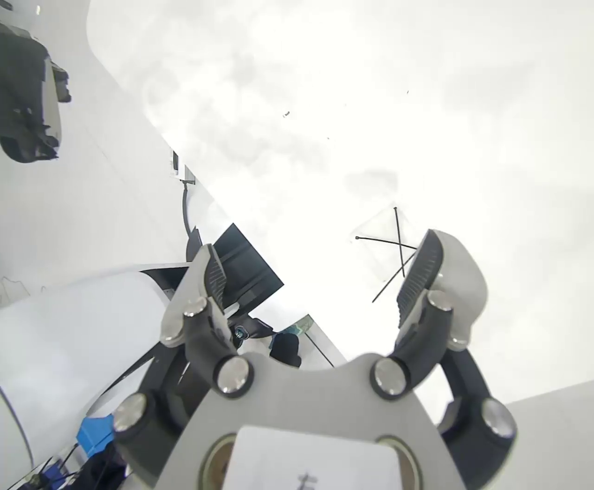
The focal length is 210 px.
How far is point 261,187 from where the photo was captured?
1.174 feet

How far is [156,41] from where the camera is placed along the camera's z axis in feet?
1.218

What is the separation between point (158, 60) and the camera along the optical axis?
0.378 meters

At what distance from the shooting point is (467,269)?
7.6 centimetres

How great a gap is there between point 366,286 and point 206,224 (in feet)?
2.507

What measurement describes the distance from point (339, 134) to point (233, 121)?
0.190m

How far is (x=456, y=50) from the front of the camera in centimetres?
22.7

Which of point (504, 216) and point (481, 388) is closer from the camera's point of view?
point (481, 388)

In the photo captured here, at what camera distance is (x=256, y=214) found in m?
0.374

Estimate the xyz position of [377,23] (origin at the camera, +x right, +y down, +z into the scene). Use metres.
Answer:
(0.075, -0.247, 0.249)

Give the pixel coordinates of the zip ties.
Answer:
(376,240)

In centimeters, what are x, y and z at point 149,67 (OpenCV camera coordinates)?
(-31.1, -30.3, 38.9)

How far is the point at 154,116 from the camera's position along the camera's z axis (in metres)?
0.409

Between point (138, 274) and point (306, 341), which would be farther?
point (306, 341)

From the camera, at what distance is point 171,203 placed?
4.606 feet

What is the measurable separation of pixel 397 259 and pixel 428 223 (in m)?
0.064

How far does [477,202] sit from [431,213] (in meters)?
0.050

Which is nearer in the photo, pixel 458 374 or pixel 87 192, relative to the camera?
pixel 458 374
